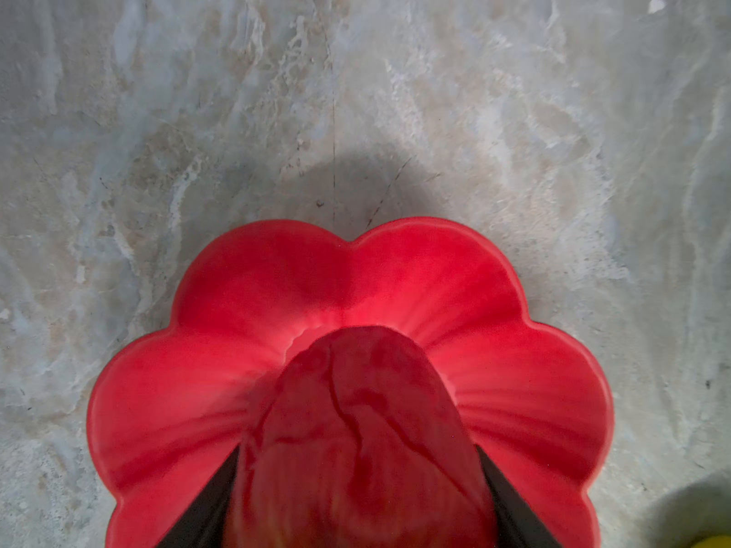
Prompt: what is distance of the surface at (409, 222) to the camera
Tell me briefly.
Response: Looks like 13 centimeters.

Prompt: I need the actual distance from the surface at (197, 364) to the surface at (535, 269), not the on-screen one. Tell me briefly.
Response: roughly 20 centimeters

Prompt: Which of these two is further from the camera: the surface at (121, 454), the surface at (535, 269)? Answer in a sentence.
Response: The surface at (535, 269) is further.

